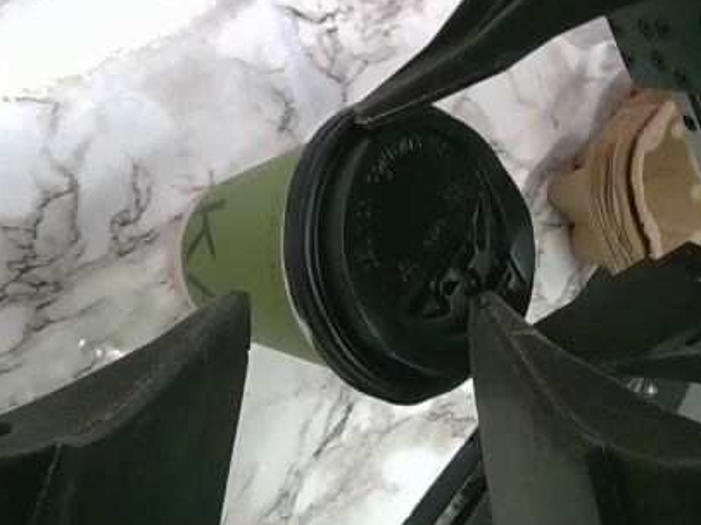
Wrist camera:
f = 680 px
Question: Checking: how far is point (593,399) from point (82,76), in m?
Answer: 0.227

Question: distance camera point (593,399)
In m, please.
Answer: 0.086

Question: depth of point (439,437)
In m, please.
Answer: 0.368

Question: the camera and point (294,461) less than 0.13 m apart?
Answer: No.

